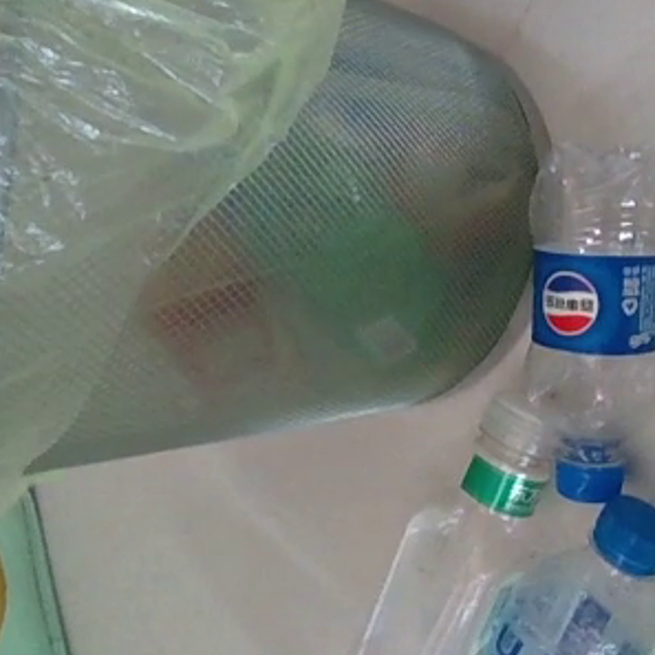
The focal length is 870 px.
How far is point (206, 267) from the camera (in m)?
0.276
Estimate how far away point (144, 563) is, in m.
0.681
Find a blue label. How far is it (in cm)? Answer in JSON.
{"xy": [598, 305], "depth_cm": 35.3}
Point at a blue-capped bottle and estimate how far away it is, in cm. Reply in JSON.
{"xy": [607, 206], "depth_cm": 35.5}
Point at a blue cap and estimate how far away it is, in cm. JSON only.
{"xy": [636, 537], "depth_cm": 35.1}
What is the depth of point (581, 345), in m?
0.357
